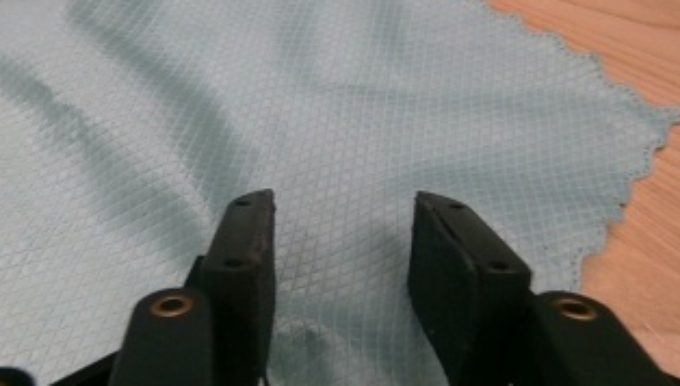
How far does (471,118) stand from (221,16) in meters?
0.09

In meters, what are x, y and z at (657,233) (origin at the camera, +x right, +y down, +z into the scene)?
(0.080, 0.010, 0.124)

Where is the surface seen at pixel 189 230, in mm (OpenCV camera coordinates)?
(-32, 8, 98)

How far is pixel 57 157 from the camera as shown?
0.12 m

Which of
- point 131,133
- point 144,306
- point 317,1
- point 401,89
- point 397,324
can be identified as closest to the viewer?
point 144,306

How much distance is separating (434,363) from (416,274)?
1.7 centimetres

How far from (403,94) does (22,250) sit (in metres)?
0.11

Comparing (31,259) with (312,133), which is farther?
(312,133)

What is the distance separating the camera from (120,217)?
104 mm

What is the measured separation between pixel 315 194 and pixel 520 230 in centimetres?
5.0

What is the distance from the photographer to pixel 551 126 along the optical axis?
5.58 inches

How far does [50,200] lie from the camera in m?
0.11

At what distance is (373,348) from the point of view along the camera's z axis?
9.1cm

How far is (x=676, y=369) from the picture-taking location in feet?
0.34

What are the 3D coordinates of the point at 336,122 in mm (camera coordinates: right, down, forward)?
(-1, -20, 137)

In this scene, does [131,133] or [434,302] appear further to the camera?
[131,133]

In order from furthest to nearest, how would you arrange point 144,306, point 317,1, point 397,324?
point 317,1 > point 397,324 > point 144,306

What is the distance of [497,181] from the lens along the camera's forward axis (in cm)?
12.9

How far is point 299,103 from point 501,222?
0.07 metres

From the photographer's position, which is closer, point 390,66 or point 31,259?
point 31,259

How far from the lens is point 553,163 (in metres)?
0.13

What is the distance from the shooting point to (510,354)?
0.07 metres

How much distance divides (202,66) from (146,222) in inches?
2.47
